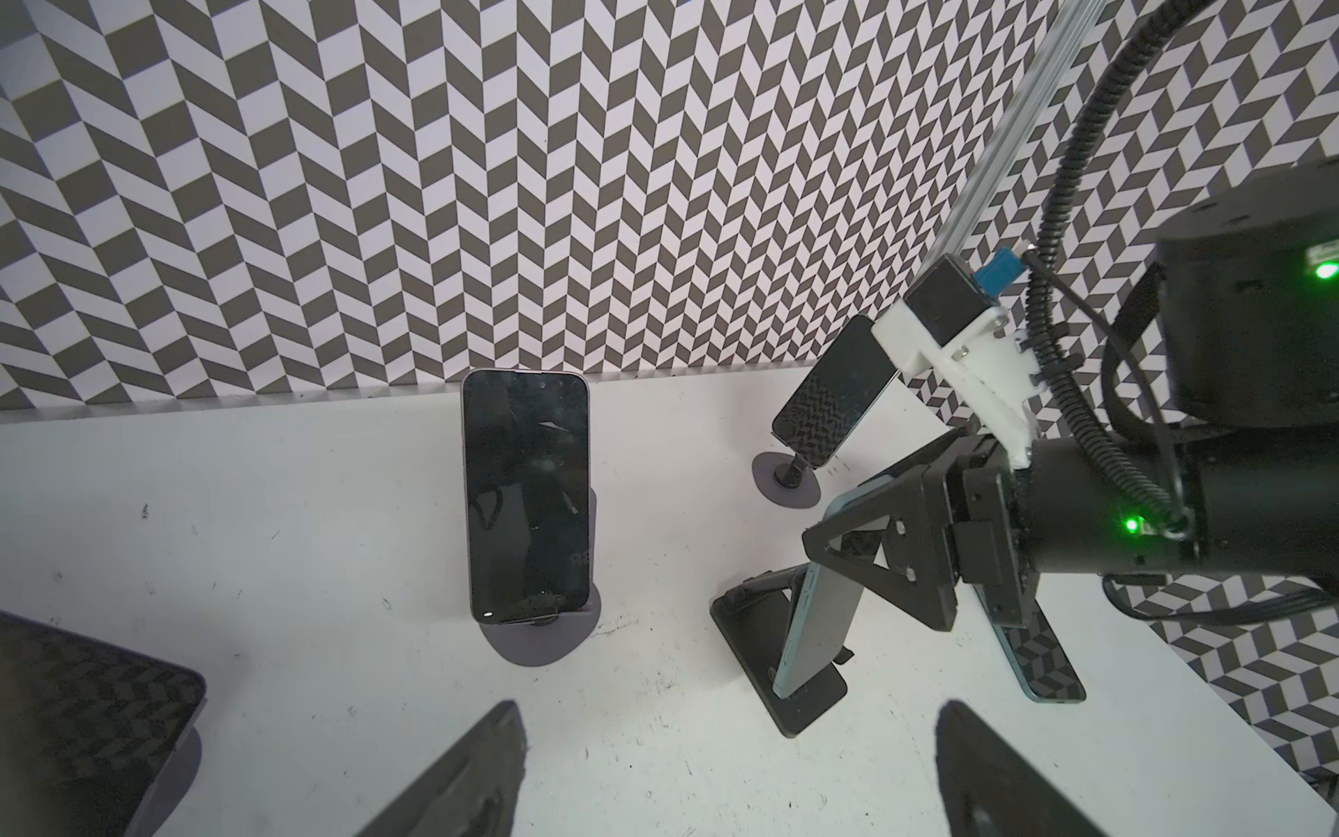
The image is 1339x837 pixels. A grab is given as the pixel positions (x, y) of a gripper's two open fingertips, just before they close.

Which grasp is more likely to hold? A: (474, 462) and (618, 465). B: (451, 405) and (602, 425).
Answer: B

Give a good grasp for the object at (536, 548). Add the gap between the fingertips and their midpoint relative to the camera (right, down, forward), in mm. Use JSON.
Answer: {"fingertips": [[452, 414], [596, 421]], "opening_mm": 85, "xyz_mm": [-119, -21, 294]}

